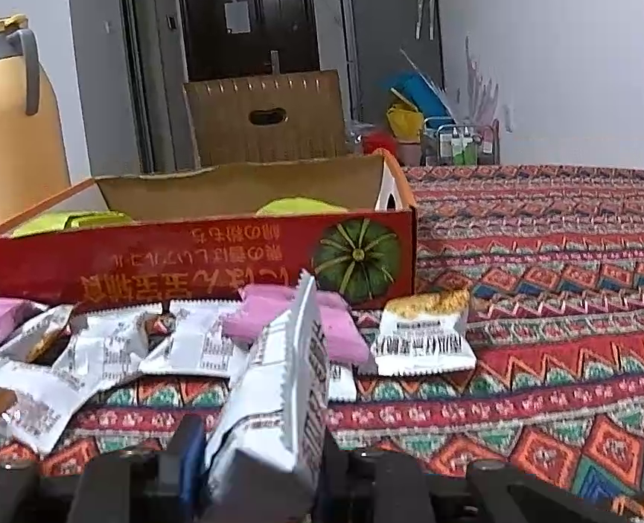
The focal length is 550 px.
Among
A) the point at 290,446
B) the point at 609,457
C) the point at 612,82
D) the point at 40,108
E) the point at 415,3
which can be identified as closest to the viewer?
the point at 290,446

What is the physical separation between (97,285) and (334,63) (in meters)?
4.712

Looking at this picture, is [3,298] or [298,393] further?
[3,298]

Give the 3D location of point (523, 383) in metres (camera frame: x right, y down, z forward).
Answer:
(0.107, 0.062, 0.273)

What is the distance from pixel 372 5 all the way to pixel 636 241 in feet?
9.352

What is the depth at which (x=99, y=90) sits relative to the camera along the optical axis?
293.6 centimetres

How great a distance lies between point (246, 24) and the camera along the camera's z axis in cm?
461.0

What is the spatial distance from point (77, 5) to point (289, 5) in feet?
7.742

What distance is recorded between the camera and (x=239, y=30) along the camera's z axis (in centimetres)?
462.5

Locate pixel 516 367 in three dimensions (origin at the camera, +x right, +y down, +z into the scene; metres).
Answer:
(0.109, 0.057, 0.291)

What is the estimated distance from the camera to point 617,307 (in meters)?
0.353

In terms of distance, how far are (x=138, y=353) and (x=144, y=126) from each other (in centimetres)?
382.0

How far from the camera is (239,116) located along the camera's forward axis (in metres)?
1.324

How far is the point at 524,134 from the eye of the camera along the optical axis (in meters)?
1.809

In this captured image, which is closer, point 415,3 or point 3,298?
point 3,298

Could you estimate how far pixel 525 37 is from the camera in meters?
1.656

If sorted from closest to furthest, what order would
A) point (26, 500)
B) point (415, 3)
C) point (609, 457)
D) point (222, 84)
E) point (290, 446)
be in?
1. point (26, 500)
2. point (290, 446)
3. point (609, 457)
4. point (222, 84)
5. point (415, 3)

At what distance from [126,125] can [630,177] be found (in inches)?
126.97

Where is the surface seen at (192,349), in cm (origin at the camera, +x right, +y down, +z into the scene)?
(-7.2, 4.9, 30.2)

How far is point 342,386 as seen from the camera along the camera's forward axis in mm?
274

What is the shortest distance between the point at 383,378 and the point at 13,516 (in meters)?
0.238

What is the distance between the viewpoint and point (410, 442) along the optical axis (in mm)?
236

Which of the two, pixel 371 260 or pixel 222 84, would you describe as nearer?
pixel 371 260
